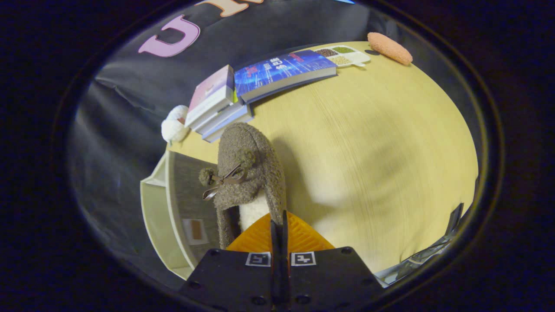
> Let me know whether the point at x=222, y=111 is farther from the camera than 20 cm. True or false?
true
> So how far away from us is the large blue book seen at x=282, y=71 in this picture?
30.0 cm
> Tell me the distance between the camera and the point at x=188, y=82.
52.3 cm
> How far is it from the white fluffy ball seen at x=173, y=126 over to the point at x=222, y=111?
27.8 cm
